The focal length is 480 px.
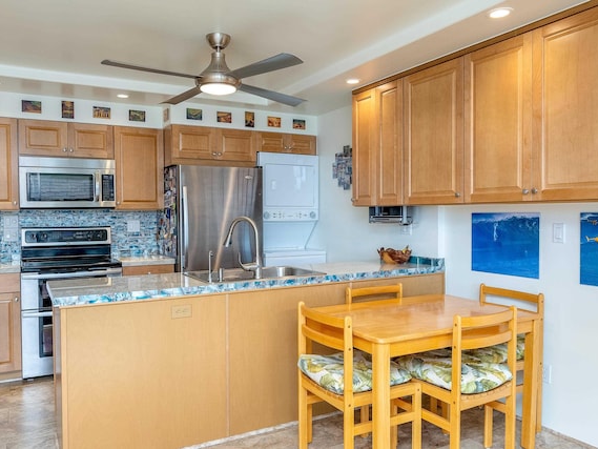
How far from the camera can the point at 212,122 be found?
4369 mm

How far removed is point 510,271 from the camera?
9.98ft

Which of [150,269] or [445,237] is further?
[150,269]

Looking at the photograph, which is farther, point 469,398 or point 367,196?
point 367,196

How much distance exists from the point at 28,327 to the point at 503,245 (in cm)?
350

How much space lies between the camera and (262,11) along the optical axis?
2521mm

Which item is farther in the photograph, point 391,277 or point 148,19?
point 391,277

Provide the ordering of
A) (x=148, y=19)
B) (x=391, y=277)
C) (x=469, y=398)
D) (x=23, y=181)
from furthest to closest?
(x=23, y=181), (x=391, y=277), (x=148, y=19), (x=469, y=398)

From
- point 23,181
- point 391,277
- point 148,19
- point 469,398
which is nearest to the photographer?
point 469,398

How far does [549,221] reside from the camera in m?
2.82

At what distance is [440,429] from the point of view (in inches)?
112

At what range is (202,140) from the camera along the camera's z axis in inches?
169

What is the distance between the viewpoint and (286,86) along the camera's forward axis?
12.9 ft

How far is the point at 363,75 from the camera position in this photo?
3402 mm

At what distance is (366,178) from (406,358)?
1537mm

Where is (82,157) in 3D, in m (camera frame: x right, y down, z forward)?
(-1.86, -0.58, 4.07)

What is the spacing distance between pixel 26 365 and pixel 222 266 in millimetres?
1696

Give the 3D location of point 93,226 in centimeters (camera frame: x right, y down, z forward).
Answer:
(-189, 2, 435)

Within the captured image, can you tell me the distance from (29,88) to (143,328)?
2.42 meters

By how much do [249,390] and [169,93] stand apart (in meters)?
2.45

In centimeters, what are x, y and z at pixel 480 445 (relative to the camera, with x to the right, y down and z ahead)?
(99, 121, 265)

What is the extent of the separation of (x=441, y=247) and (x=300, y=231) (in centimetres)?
181

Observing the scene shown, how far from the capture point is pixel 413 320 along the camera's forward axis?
2387 millimetres
